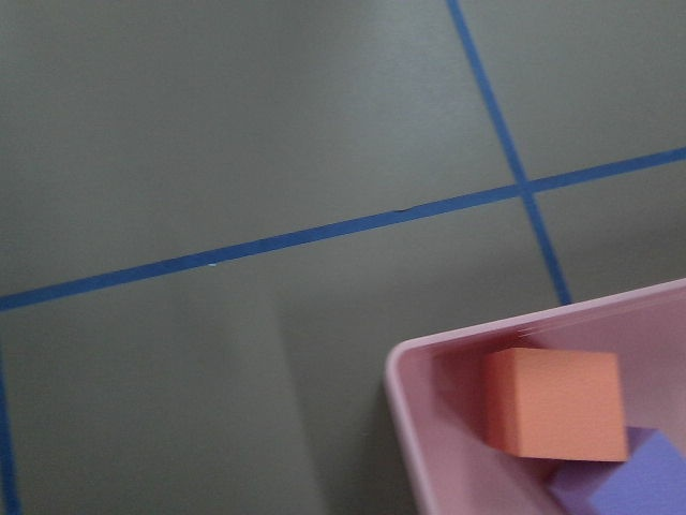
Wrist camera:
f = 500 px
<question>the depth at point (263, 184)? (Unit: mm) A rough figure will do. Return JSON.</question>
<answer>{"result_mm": 382}</answer>
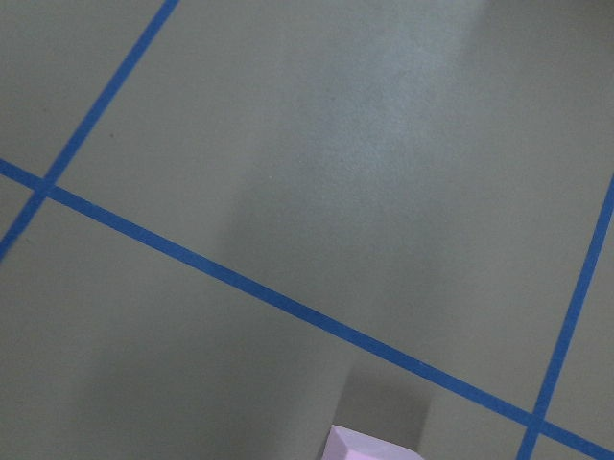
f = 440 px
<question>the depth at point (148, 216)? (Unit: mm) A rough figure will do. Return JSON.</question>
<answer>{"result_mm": 344}</answer>
